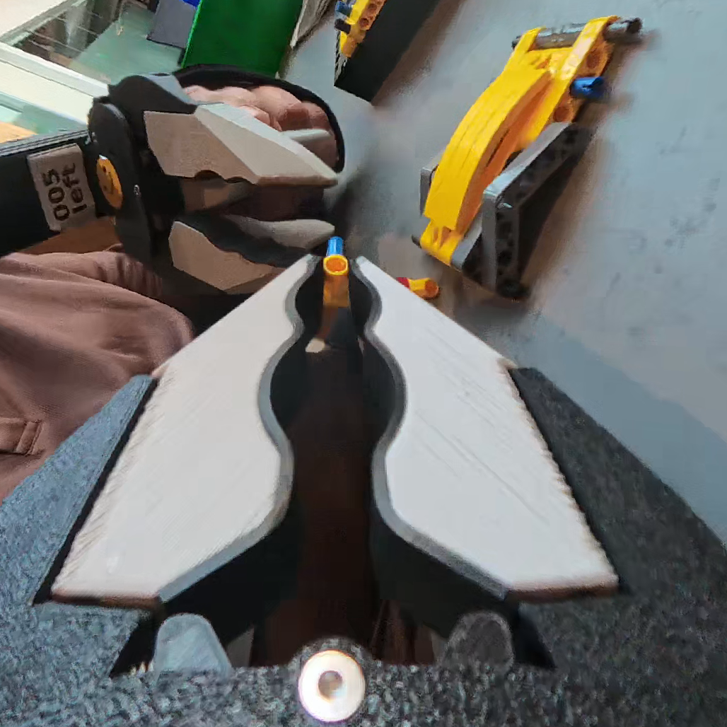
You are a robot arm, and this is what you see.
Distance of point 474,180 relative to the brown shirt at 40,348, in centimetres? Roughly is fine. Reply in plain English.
The 3D distance between the brown shirt at 40,348 and point 474,180 comes to 30 cm.
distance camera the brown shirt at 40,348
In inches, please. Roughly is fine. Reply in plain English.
Looking through the camera, the brown shirt at 40,348 is about 13 in away.
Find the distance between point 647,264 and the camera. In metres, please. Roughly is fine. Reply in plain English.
Point 647,264 sits 0.13 m from the camera.
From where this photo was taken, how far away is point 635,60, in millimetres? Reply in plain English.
From the viewpoint of this photo, point 635,60 is 146 mm away.
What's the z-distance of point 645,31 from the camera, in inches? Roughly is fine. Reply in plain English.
The camera sees point 645,31 at a depth of 6 in.
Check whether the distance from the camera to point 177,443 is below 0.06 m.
Nope
